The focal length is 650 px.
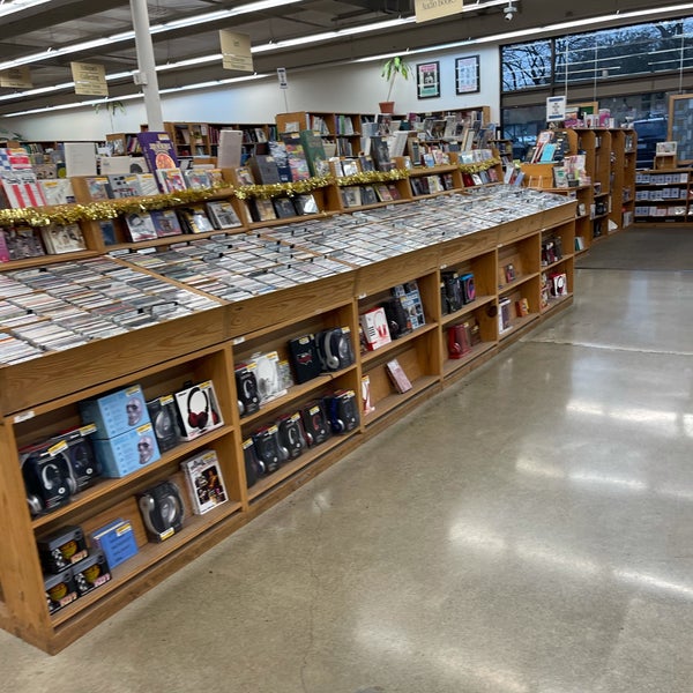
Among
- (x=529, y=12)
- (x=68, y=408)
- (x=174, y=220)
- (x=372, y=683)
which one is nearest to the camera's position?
(x=372, y=683)

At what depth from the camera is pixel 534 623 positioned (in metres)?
2.49

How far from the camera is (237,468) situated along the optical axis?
326 centimetres

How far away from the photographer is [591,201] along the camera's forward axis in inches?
425

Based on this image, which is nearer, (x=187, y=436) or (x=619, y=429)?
(x=187, y=436)

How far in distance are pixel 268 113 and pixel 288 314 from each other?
15.7 meters

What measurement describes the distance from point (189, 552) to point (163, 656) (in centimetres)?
63

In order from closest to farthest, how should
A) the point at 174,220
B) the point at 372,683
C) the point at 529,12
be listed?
the point at 372,683
the point at 174,220
the point at 529,12

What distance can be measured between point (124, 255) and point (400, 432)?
2082mm

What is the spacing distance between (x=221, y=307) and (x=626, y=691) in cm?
218

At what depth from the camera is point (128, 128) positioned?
21594mm

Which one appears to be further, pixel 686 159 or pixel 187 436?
pixel 686 159

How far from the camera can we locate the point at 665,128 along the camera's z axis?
44.8 ft

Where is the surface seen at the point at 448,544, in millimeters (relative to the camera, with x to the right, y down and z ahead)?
(479, 928, 3047)

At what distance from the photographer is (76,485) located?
8.45 ft

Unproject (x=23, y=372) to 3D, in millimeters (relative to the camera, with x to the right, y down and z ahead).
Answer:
(-1132, 91, 2281)

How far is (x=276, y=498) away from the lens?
3.52m

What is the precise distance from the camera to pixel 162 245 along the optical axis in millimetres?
3631

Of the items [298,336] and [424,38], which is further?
[424,38]

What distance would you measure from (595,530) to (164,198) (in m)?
2.82

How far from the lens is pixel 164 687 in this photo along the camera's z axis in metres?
2.28

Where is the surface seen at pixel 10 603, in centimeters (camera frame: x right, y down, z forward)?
(-133, 102, 257)

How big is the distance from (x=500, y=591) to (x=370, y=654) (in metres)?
0.64
